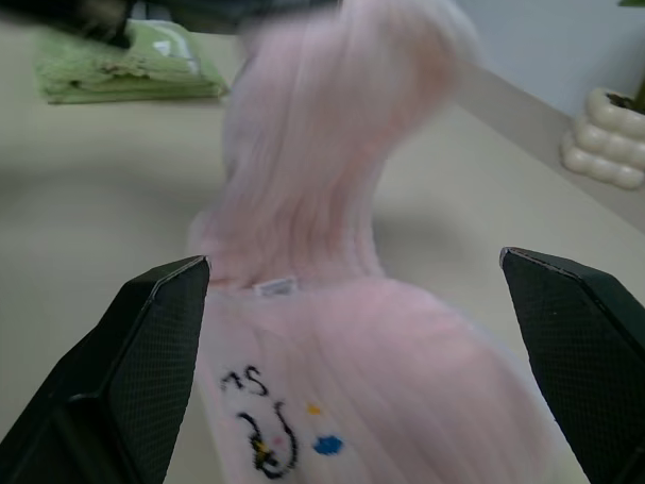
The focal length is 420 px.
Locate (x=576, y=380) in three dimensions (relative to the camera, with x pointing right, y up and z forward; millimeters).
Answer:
(45, -24, 74)

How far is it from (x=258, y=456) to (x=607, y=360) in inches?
4.86

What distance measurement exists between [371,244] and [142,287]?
19.3cm

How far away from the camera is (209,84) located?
42.6cm

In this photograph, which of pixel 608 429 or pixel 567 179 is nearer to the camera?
pixel 608 429

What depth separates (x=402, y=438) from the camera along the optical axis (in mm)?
162

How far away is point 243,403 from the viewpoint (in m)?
0.17

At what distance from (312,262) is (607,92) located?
463mm

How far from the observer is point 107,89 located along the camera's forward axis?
1.216 feet

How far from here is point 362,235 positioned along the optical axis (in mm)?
248

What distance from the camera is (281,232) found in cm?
23.0

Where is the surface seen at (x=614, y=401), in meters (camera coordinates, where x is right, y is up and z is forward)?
(0.045, -0.025, 0.065)

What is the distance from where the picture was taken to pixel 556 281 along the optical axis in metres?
0.08

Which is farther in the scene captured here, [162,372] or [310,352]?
[310,352]

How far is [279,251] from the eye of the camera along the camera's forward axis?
0.23 m

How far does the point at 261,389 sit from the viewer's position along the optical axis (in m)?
0.17

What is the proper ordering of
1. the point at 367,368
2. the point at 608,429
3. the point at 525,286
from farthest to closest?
1. the point at 367,368
2. the point at 525,286
3. the point at 608,429

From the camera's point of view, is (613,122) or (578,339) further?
(613,122)

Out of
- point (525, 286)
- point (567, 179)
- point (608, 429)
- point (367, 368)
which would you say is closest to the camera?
point (608, 429)

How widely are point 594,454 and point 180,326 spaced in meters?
0.08

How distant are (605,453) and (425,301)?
159mm

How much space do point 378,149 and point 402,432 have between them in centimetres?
12.6

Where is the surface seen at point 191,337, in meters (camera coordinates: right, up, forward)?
(-0.028, -0.020, 0.088)
